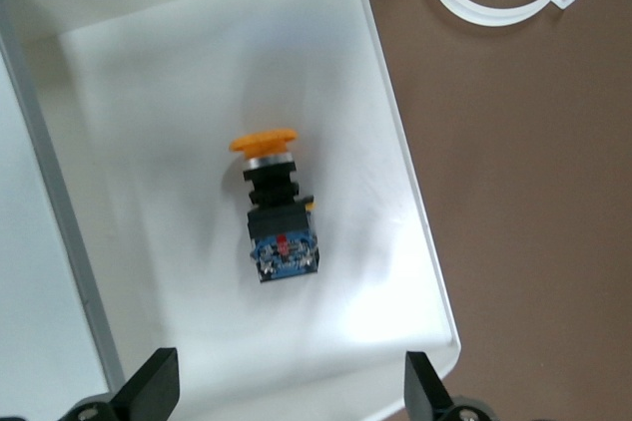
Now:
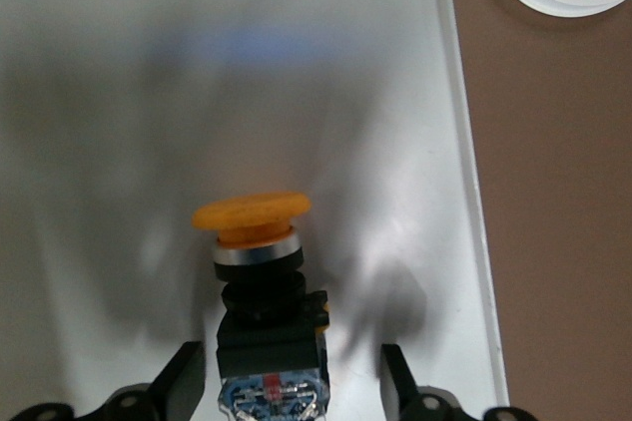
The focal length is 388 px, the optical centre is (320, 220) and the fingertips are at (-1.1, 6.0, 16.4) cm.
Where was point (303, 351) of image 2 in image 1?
[299, 219]
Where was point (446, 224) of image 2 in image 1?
[387, 152]
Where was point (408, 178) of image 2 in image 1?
[359, 123]
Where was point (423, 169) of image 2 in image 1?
[368, 116]
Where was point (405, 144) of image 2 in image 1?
[355, 101]
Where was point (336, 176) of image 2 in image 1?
[314, 124]
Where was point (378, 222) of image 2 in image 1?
[342, 153]
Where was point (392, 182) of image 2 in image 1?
[349, 126]
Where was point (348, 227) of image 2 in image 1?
[324, 157]
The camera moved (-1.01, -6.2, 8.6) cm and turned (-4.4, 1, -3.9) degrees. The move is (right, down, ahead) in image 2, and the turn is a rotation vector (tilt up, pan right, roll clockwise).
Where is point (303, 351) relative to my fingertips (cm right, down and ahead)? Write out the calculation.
In image 1: (299, 219)
Lens distortion: small
With the camera's turn undone = (299, 219) rotated by (4.4, -1, 3.9) degrees = (293, 187)
Shift in y = 187 - 351 = -164 px
Pixels from centre = 187 - 220 = -33 px
Depth = (focal length * move down - pixels from centre * move ahead) / shift = (388 * (-6.2) - (-33) * 8.6) / (-164) = (-2405.6 - (-283.8)) / (-164) = -2121.8 / (-164) = 12.9 cm
Right of the camera = (x - centre x) * depth / focal length = (303 - 320) * 12.9 / 388 = -0.6 cm
Down from the camera = (y - centre y) * depth / focal length = (351 - 220) * 12.9 / 388 = 4.4 cm
Offset = (right, down, depth) - fingertips = (-0.6, 4.4, 12.9) - (-1.1, 6.0, 16.4) = (0.5, -1.6, -3.5) cm
Would the fingertips close on that exact spot? no
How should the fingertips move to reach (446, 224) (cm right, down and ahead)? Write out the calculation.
In image 1: (387, 152)
Lens distortion: small
With the camera's turn undone = (387, 152) rotated by (4.4, -1, 3.9) degrees = (387, 126)
Shift in y = 126 - 224 = -98 px
Pixels from centre = 126 - 220 = -94 px
Depth = (focal length * move down - pixels from centre * move ahead) / shift = (388 * (-6.2) - (-94) * 8.6) / (-98) = (-2405.6 - (-808.4)) / (-98) = -1597.2 / (-98) = 16.3 cm
Right of the camera = (x - centre x) * depth / focal length = (446 - 320) * 16.3 / 388 = 5.3 cm
Down from the camera = (y - centre y) * depth / focal length = (224 - 220) * 16.3 / 388 = 0.2 cm
Offset = (right, down, depth) - fingertips = (5.3, 0.2, 16.3) - (-1.1, 6.0, 16.4) = (6.4, -5.8, -0.1) cm
Would the fingertips close on that exact spot? no
